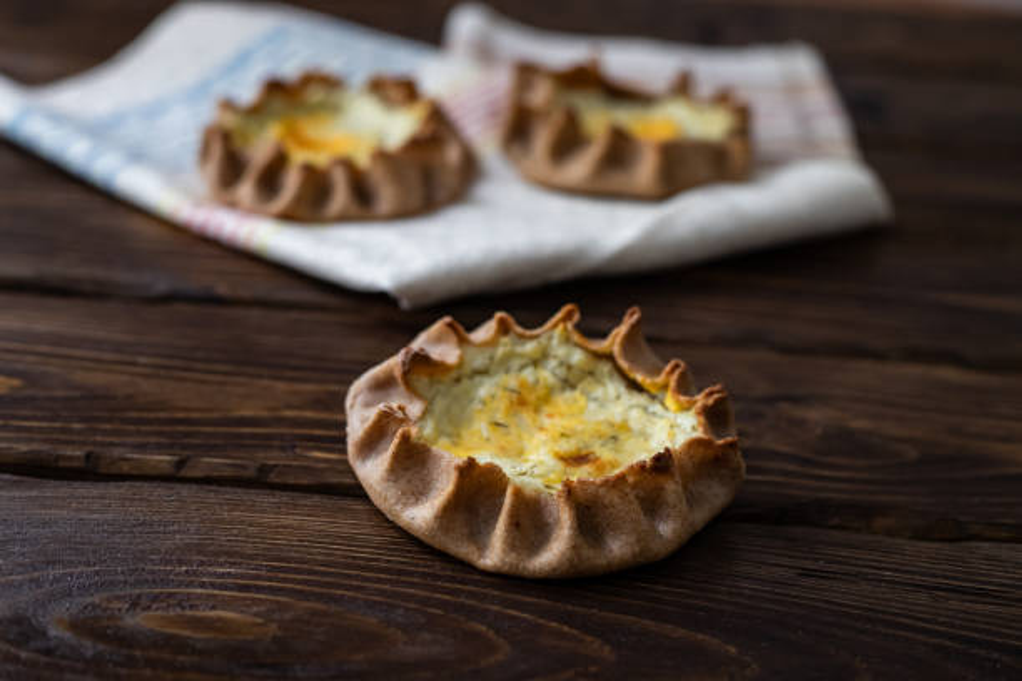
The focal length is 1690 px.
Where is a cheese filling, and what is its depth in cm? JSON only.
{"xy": [546, 411], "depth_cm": 43.7}
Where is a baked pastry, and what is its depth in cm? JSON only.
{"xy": [543, 446], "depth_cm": 42.2}
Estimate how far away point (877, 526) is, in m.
0.431
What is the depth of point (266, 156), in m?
0.549
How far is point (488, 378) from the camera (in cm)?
44.7
